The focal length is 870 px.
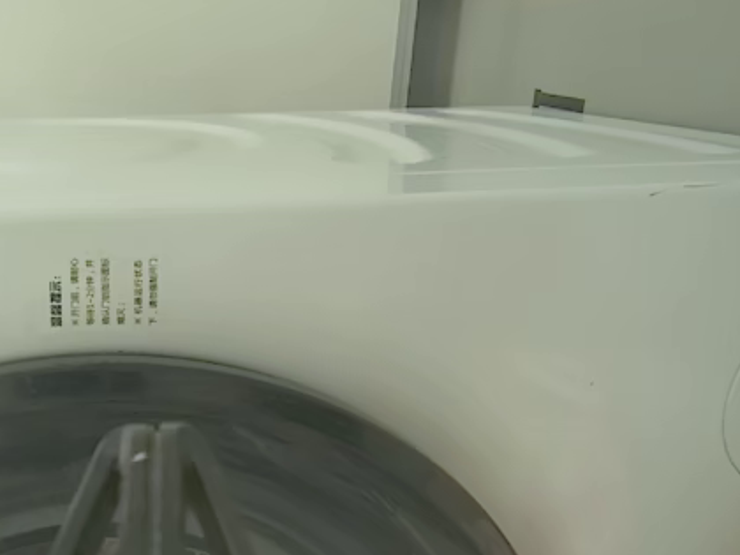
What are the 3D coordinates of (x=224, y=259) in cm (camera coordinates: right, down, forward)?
(-6.3, -0.8, 38.4)

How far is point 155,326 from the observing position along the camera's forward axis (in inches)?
14.83

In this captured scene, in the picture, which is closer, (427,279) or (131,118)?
(427,279)

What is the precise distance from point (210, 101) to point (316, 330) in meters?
0.627

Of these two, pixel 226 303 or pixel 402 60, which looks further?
pixel 402 60

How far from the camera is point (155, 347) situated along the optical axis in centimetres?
37.7

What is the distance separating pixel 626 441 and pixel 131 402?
25.7 centimetres

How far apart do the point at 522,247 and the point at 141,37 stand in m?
0.634

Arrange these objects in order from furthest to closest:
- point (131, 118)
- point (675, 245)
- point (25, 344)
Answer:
point (131, 118), point (675, 245), point (25, 344)

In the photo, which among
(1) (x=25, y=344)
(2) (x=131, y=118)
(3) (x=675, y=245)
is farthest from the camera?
(2) (x=131, y=118)

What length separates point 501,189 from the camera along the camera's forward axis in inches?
16.82

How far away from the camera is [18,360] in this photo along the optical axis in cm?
35.6

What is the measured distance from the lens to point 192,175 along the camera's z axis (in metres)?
0.454

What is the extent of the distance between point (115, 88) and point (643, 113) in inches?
20.06

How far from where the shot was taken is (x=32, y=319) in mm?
358

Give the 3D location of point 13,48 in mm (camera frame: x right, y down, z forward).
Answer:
(-364, -237, 890)

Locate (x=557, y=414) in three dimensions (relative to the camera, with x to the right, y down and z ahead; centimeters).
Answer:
(9.1, 6.9, 45.4)

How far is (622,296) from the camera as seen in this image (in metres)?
0.454

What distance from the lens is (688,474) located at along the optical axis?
0.486m

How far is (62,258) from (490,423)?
22.1 centimetres

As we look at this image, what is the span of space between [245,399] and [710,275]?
0.239 metres

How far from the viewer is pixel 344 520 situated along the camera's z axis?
41.4 centimetres
